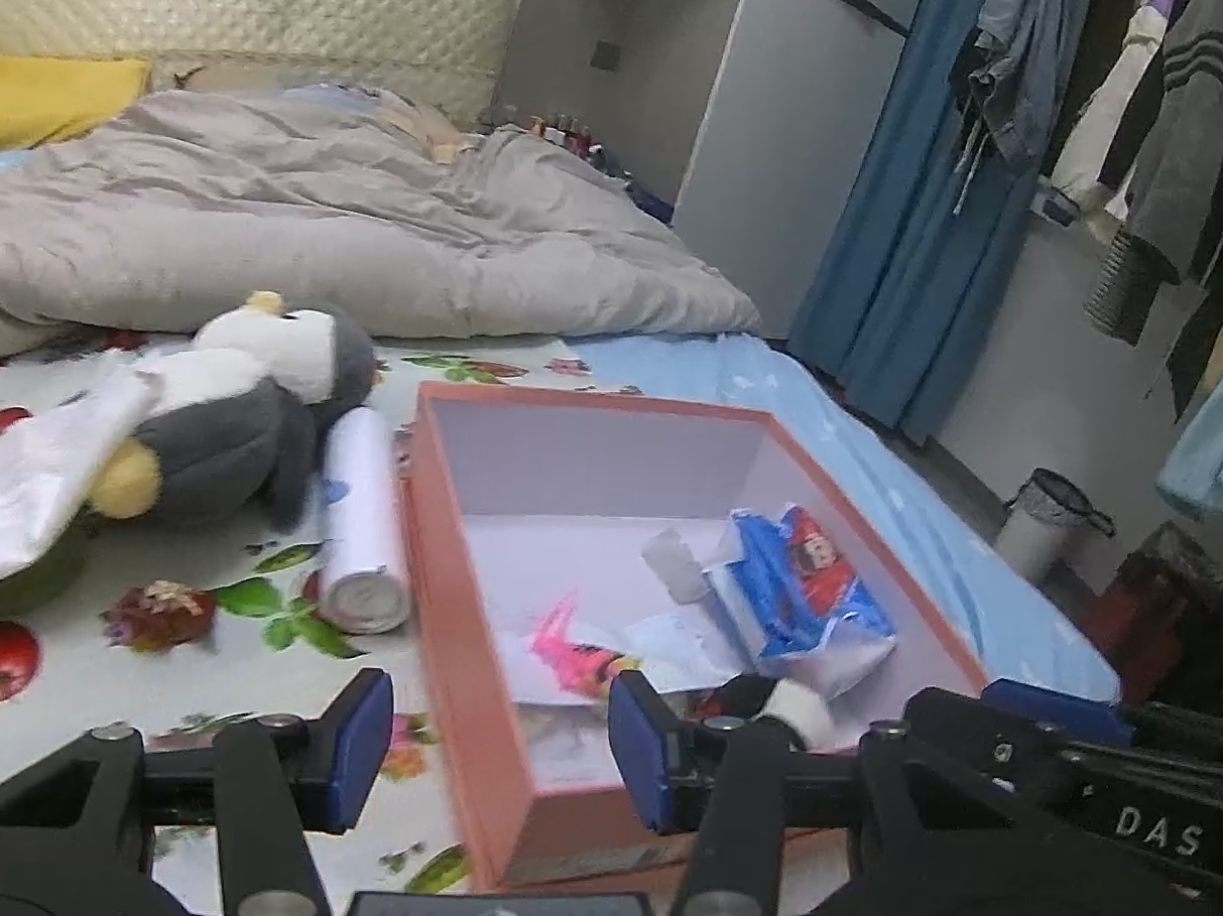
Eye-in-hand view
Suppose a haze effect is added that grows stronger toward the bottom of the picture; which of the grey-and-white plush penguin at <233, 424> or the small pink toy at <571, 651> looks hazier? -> the small pink toy
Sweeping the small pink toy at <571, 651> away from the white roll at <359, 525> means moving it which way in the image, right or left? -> right
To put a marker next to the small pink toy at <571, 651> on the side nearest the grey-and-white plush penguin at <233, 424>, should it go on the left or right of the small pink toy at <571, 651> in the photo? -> left
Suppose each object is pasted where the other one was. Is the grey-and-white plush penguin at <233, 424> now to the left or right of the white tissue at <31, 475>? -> left
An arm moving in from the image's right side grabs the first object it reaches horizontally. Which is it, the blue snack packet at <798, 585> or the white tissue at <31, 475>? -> the blue snack packet
